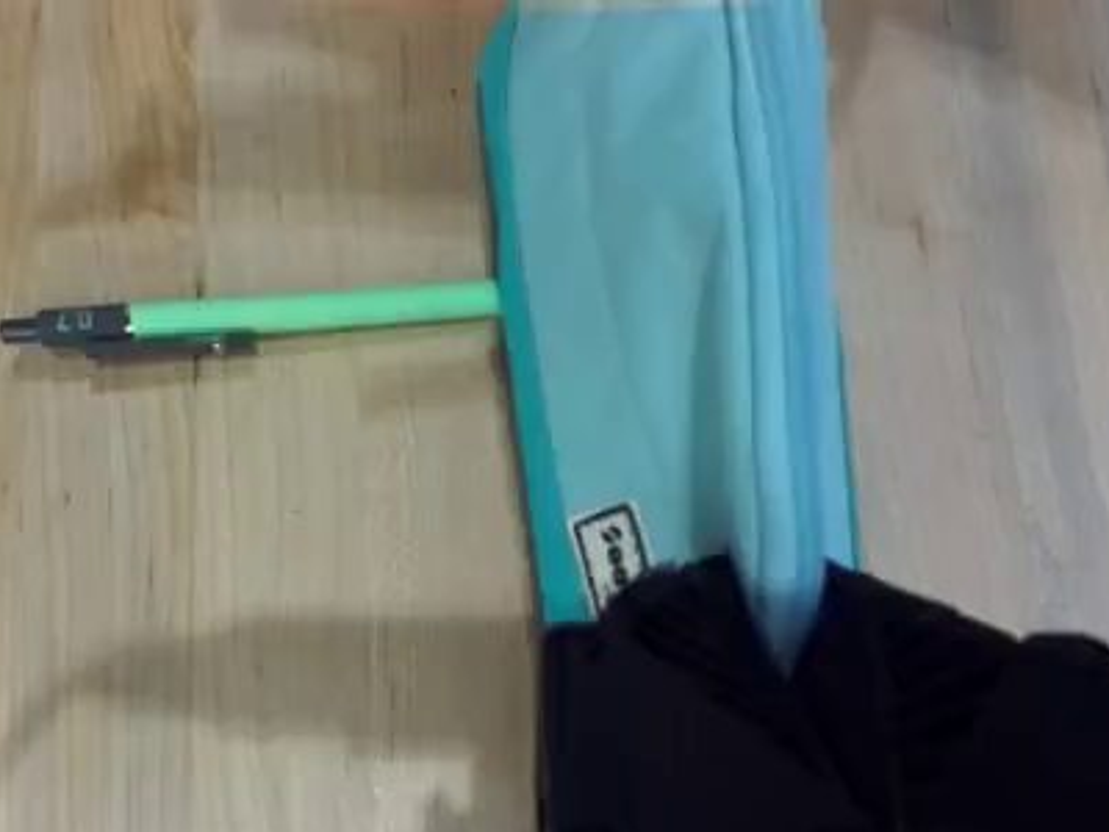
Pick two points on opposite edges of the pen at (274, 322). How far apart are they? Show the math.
Actual span ≈ 13.2 cm
Edges: (1, 339), (496, 309)
Span in the image = √((496 − 1)² + (339 − 309)²) = 496 px
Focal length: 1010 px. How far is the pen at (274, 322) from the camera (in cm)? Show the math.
Depth = focal length × actual span / span in the image = 1010 × 13.2 / 496 = 26.9 cm
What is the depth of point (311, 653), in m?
0.265
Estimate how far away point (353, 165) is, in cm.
29.5
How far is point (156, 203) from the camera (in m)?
0.290
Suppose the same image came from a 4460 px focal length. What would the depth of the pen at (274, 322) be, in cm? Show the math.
Depth = focal length × actual span / span in the image = 4460 × 13.2 / 496 = 118.7 cm
